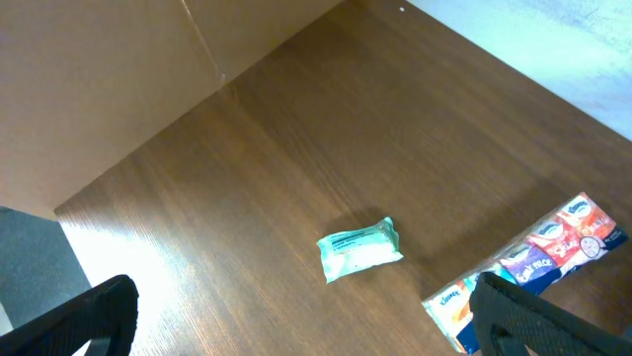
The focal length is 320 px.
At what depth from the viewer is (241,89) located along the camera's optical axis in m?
0.635

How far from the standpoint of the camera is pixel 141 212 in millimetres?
550

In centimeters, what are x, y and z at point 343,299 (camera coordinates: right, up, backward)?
(3.8, -17.4, -46.4)

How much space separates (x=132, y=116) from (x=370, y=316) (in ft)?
1.660

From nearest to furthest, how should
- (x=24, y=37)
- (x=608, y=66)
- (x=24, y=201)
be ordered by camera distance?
(x=24, y=37)
(x=608, y=66)
(x=24, y=201)

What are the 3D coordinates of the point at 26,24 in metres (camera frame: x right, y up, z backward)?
(-0.339, 0.181, -0.372)

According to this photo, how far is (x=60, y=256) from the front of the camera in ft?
4.461

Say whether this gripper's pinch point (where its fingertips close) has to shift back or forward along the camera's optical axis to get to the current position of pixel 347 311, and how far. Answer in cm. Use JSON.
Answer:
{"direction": "forward", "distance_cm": 36.2}

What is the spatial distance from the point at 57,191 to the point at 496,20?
32.43 inches

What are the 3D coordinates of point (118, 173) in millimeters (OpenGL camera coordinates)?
(-365, 10, -585)

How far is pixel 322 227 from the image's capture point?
509 millimetres

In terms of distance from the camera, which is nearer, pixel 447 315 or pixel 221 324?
pixel 447 315

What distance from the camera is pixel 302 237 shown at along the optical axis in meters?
0.505

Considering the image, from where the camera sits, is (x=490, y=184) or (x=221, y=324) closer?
(x=221, y=324)

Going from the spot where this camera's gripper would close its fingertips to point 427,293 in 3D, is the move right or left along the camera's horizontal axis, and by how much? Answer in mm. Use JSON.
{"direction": "right", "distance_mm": 159}

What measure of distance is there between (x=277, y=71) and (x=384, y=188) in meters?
0.321

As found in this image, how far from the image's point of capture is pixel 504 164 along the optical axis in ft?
1.710

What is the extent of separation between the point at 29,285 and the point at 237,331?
1404mm

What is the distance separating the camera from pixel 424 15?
2.188ft

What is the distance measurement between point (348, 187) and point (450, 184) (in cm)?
16.5

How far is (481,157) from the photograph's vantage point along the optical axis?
1.738 feet

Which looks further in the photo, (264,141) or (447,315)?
(264,141)

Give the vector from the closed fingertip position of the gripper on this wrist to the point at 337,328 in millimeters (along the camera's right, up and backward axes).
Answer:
(30, -176, -354)

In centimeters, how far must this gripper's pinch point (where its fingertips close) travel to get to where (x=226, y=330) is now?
43.1

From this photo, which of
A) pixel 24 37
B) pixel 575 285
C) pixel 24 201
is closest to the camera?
pixel 24 37

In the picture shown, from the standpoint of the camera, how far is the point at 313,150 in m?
0.565

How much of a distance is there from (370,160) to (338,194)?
8.2cm
